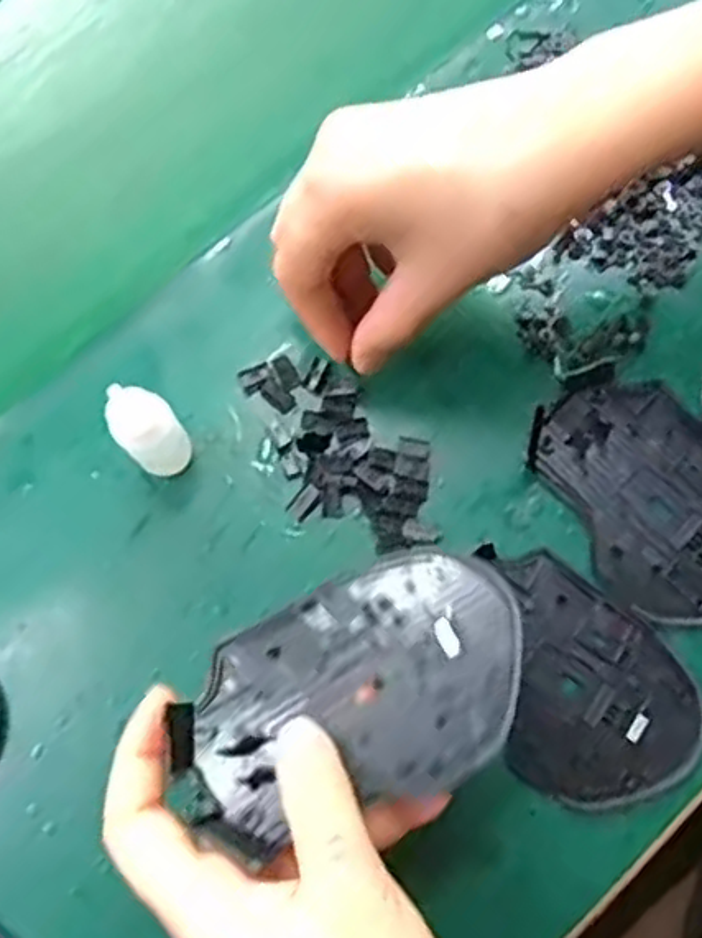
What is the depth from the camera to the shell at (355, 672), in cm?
30.2
